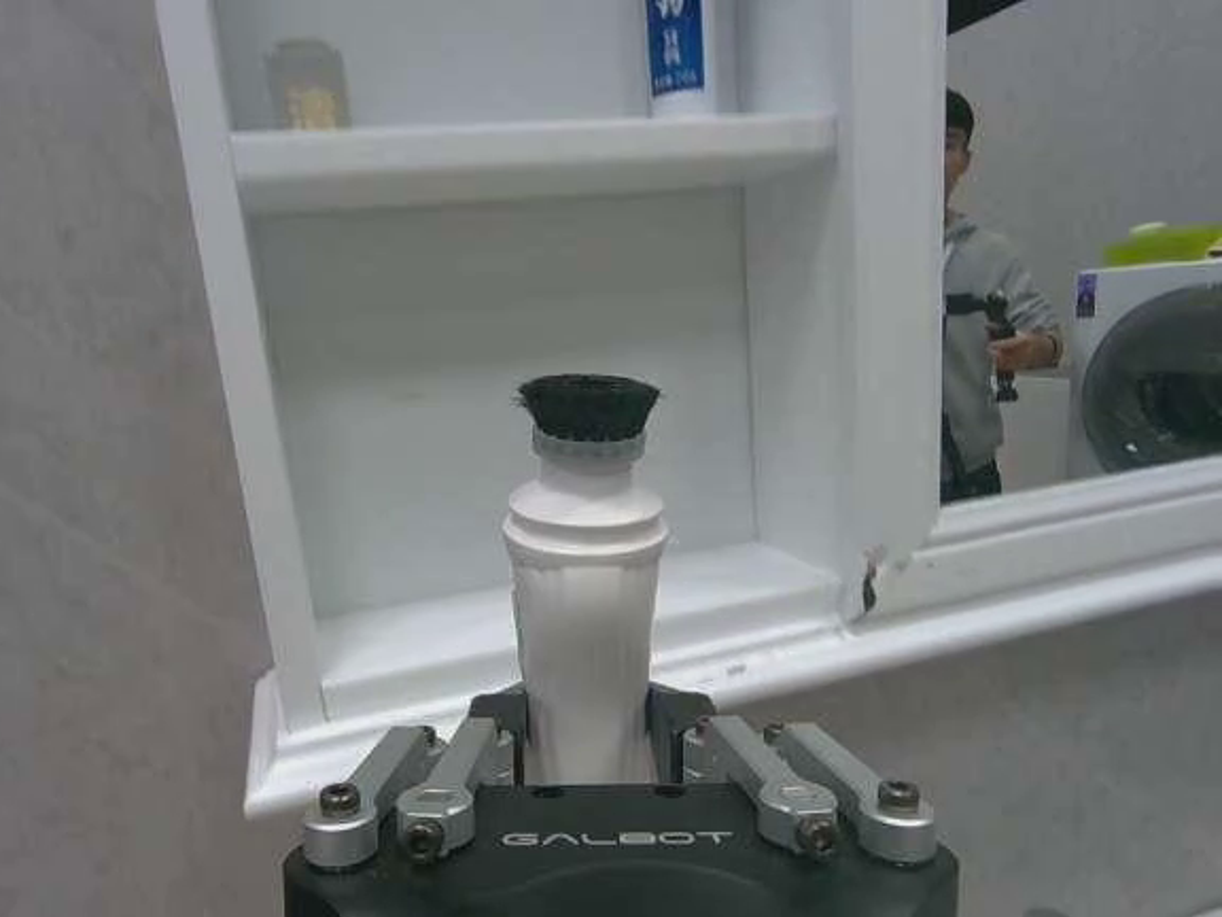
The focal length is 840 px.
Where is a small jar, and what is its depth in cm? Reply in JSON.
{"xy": [306, 83], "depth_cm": 36.5}
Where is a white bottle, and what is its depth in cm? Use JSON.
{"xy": [588, 584], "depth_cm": 19.7}
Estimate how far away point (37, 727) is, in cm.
42.6
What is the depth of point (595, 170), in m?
0.38
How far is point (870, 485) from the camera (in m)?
0.40
